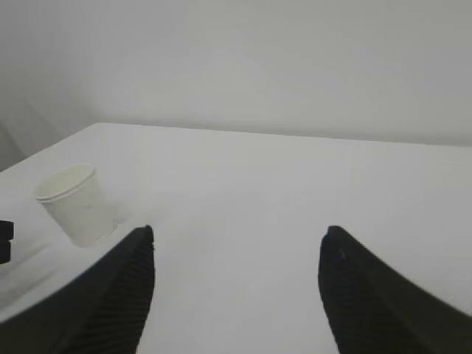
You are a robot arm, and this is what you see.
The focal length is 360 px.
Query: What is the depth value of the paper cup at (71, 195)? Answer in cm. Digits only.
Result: 40.3
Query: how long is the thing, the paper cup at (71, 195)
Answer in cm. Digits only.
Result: 9.6
